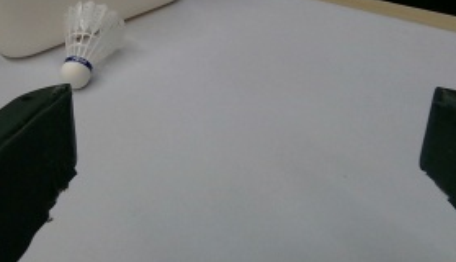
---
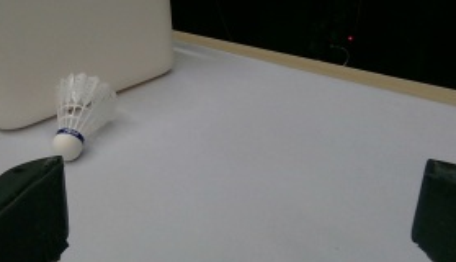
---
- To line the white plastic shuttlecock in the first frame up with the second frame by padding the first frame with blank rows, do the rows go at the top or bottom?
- Top
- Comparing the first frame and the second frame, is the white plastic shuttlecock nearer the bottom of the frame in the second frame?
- Yes
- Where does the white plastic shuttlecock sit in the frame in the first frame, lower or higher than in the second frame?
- Higher
